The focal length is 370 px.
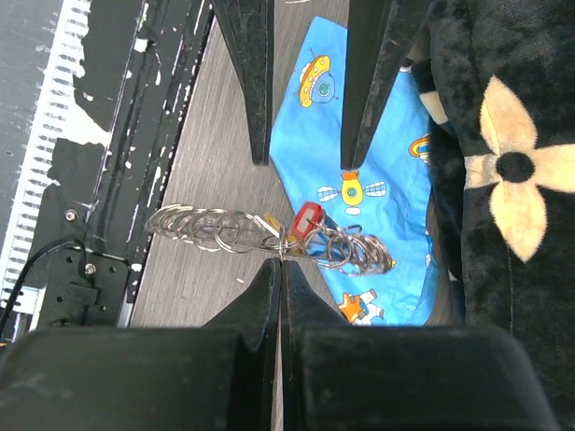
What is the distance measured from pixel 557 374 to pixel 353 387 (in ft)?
1.10

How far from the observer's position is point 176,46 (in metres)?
0.35

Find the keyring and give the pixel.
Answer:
(217,229)

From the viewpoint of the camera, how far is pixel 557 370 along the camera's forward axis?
0.908 ft

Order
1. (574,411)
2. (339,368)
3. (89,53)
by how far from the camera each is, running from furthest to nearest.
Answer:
(89,53), (574,411), (339,368)

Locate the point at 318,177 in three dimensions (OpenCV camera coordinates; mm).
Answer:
(32, -38, 375)

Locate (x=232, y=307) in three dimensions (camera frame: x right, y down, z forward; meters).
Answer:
(-0.014, 0.024, 0.094)

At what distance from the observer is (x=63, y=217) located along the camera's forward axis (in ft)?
1.15

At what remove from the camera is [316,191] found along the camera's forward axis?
14.90 inches

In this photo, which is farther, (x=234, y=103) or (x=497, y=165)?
(x=234, y=103)

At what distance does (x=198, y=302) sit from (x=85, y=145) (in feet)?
0.62

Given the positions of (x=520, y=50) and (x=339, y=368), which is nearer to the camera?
(x=339, y=368)

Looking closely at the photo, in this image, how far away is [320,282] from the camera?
0.40 meters

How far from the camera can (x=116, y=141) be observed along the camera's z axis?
0.35 meters

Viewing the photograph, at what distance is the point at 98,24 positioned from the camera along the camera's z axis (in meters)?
0.34

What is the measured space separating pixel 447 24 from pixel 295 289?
316 millimetres

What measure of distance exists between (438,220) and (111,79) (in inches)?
14.30

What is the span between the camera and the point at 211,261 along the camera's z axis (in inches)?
14.90
